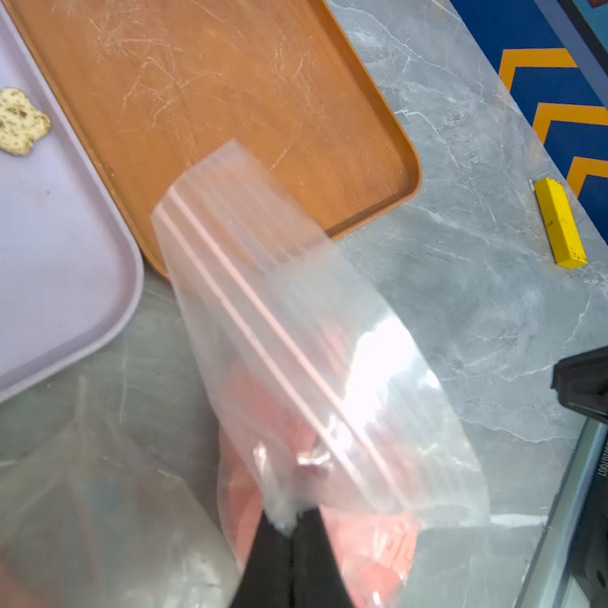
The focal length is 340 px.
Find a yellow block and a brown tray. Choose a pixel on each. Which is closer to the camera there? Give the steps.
Yellow block: at (552, 197), depth ≈ 35.7 cm
Brown tray: at (172, 77), depth ≈ 20.2 cm
Depths: 20.2 < 35.7
Answer: brown tray
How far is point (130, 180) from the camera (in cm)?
17.2
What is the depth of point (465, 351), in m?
0.250
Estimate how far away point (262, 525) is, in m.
0.074
